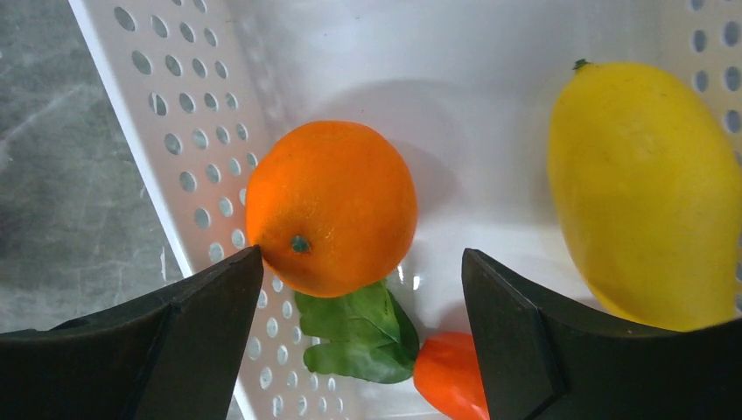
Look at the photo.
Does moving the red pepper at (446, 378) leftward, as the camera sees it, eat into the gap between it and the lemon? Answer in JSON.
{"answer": "no"}

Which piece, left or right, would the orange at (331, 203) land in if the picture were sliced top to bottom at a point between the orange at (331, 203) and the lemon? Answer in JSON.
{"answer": "left"}

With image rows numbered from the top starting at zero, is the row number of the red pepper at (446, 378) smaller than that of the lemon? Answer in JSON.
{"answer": "no"}

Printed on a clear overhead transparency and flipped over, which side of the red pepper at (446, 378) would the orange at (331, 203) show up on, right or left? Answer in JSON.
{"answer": "right"}

